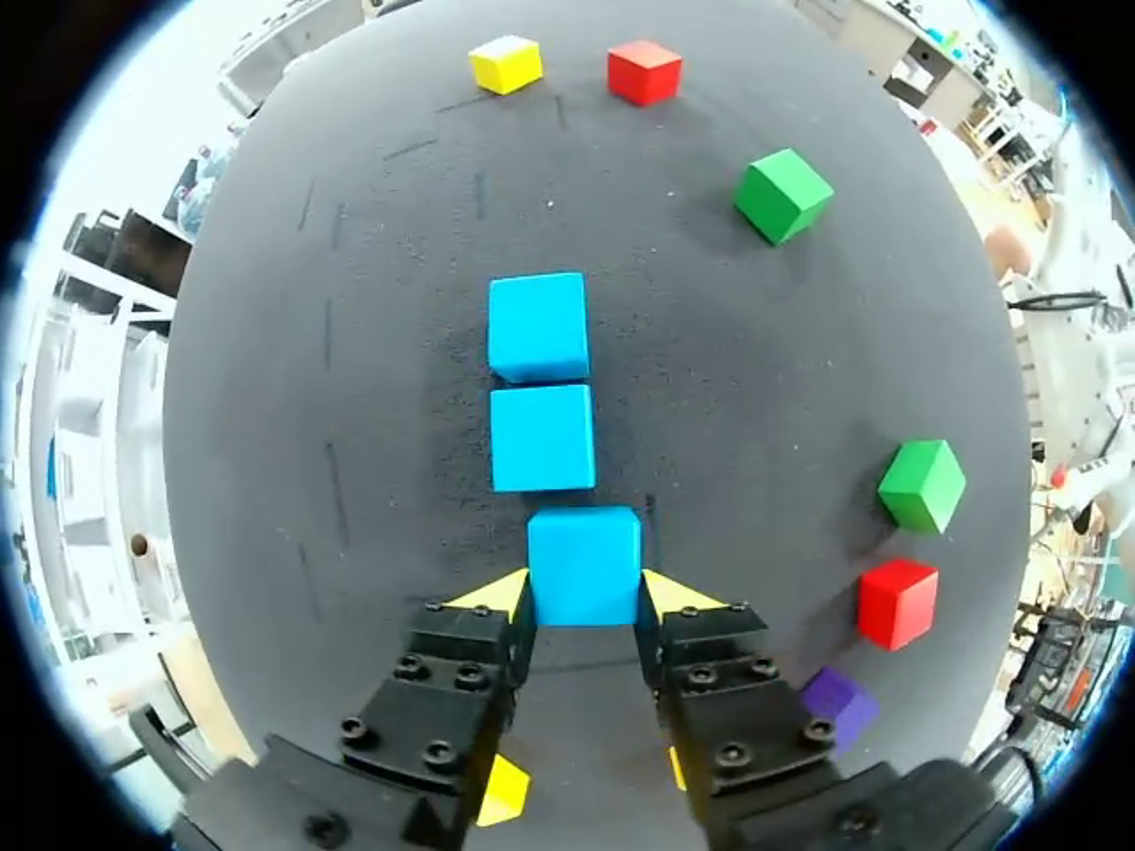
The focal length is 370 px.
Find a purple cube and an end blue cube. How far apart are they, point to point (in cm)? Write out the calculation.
Purple cube: pixel (834, 699), depth ≈ 10.5 cm
End blue cube: pixel (538, 311), depth ≈ 10.9 cm
Gap across the image ≈ 19.9 cm
Depth gap = 10.9 - 10.5 = 0.4 cm
Distance = √(gap across the image² + depth gap²) = √(19.9² + 0.4²) = 19.9 cm
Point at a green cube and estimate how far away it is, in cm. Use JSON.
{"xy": [782, 195], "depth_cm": 11.2}
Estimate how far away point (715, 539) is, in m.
0.13
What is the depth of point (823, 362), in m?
0.14
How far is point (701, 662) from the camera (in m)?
0.07
